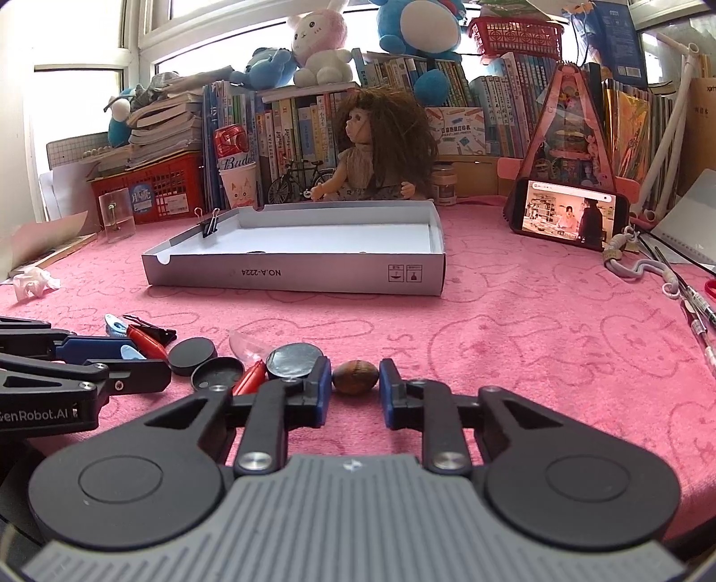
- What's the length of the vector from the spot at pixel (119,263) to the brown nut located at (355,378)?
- 17.7 inches.
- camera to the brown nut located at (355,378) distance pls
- 6.0 inches.
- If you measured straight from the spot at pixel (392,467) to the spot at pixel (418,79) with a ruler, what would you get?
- 27.4 inches.
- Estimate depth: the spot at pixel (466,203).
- 23.6 inches.
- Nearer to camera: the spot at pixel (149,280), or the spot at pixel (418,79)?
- The spot at pixel (149,280).
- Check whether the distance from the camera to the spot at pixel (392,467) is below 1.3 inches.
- No.
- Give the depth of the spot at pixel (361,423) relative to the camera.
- 5.9 inches.
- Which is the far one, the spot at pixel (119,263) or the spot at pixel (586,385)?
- The spot at pixel (119,263).
